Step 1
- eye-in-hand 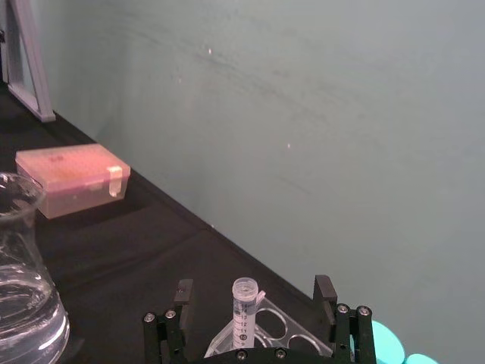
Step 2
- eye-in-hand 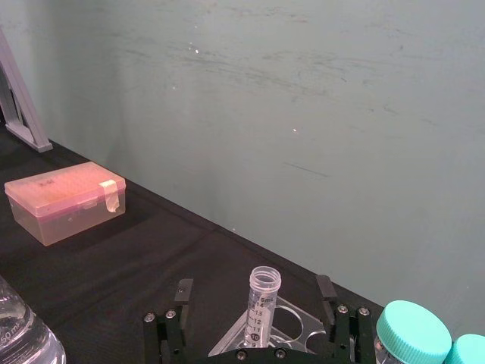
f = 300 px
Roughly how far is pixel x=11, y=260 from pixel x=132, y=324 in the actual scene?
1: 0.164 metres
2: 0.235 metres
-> 1
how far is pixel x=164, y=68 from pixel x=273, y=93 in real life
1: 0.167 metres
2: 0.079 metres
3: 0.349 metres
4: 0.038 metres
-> 3
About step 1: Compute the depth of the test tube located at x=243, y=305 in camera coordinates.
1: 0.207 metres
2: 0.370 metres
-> 1
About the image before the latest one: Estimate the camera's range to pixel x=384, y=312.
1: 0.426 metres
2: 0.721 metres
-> 2
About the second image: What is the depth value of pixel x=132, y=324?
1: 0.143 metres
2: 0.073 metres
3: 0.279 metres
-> 3
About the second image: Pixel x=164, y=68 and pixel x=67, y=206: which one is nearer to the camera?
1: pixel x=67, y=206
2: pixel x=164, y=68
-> 1
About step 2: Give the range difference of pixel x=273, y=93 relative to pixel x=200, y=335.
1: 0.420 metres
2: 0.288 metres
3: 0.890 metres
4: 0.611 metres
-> 1
